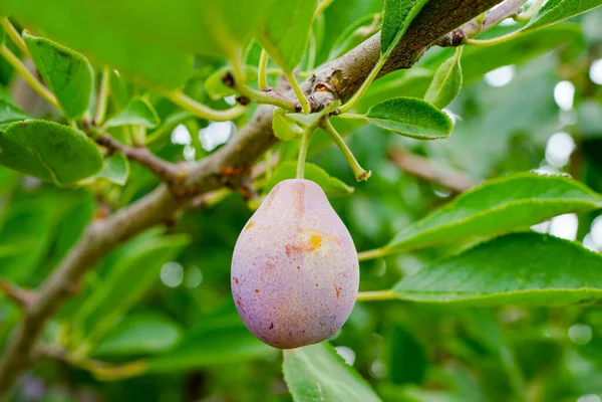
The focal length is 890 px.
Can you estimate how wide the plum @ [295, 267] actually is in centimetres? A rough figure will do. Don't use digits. four centimetres
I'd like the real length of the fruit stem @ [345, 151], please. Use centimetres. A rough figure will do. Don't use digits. two centimetres
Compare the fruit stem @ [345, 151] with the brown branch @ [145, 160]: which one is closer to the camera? the fruit stem
